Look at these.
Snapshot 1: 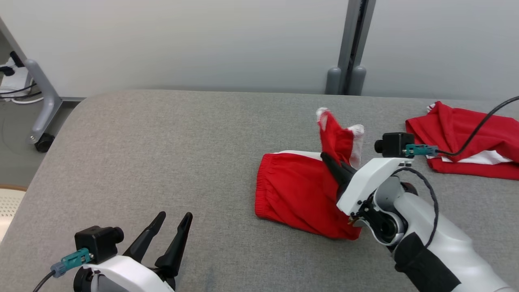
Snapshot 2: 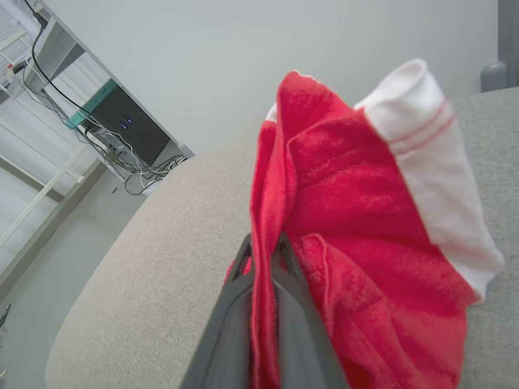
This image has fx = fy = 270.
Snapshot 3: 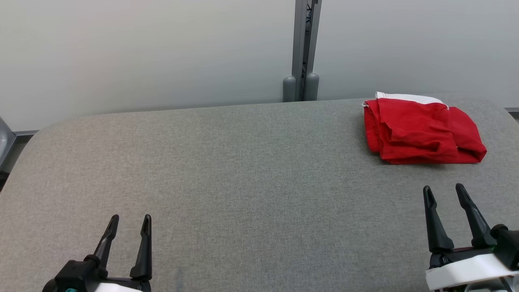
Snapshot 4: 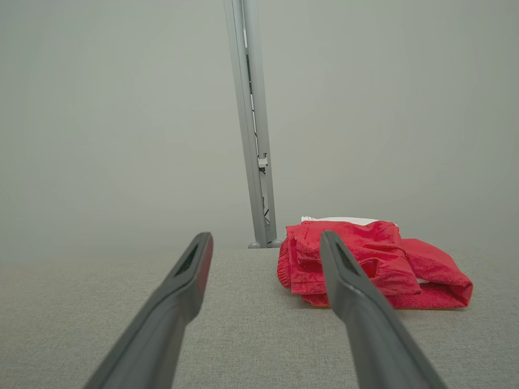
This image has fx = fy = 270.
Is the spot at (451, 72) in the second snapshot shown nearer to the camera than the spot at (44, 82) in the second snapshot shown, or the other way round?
the spot at (451, 72) in the second snapshot shown
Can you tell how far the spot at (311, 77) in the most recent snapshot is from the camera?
around 63.8 cm
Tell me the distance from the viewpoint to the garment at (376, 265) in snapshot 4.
around 28.8 cm
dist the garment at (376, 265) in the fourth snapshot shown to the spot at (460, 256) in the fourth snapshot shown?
around 22.5 cm
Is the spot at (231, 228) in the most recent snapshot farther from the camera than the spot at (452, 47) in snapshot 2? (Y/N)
Y
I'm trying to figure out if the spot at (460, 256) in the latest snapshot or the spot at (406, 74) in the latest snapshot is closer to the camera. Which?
the spot at (460, 256) in the latest snapshot
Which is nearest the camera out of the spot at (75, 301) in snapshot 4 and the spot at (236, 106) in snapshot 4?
the spot at (75, 301) in snapshot 4
